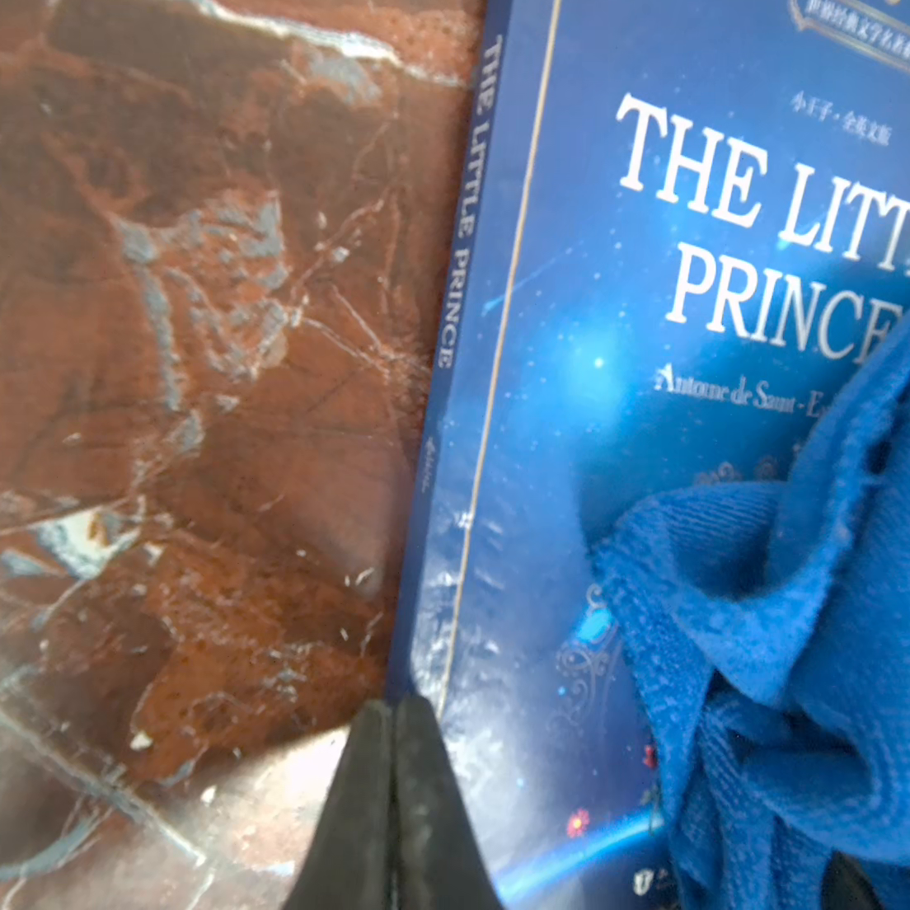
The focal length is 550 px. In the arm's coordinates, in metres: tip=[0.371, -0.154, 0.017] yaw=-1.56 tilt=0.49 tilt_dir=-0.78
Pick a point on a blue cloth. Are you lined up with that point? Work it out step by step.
Blue cloth: pixel (818, 574)
Where the gripper would land: (379, 696)
Error right in the picture ≈ 0.073 m
Error up in the picture ≈ 0.022 m
Picture right, in the arm's axes = (cos(yaw), sin(yaw)) = (cos(-1.56), sin(-1.56)) = (0.011, -1.000)
Picture up, in the arm's axes = (-sin(yaw), cos(yaw)) = (1.000, 0.011)
Move = error right * picture right + error up * picture up = 0.073 * (0.011, -1.000) + 0.022 * (1.000, 0.011) = (0.023, -0.073) m
Goal = tip + move = (0.371, -0.154) + (0.023, -0.073) = (0.394, -0.227) m
Length of the move = sqrt(0.023^2 + (-0.073)^2) = 0.077 m
Lined up (within 0.02 m)? 0.077 >= 0.02, so no
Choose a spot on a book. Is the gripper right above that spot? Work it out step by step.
Book: pixel (790, 118)
Where the gripper would land: (379, 696)
Error right in the picture ≈ 0.083 m
Error up in the picture ≈ 0.101 m
Picture right, in the arm's axes = (cos(yaw), sin(yaw)) = (cos(-1.56), sin(-1.56)) = (0.011, -1.000)
Picture up, in the arm's axes = (-sin(yaw), cos(yaw)) = (1.000, 0.011)
Move = error right * picture right + error up * picture up = 0.083 * (0.011, -1.000) + 0.101 * (1.000, 0.011) = (0.102, -0.082) m
Goal = tip + move = (0.371, -0.154) + (0.102, -0.082) = (0.473, -0.236) m
Length of the move = sqrt(0.102^2 + (-0.082)^2) = 0.131 m
Lined up (within 0.02 m)? 0.131 >= 0.02, so no
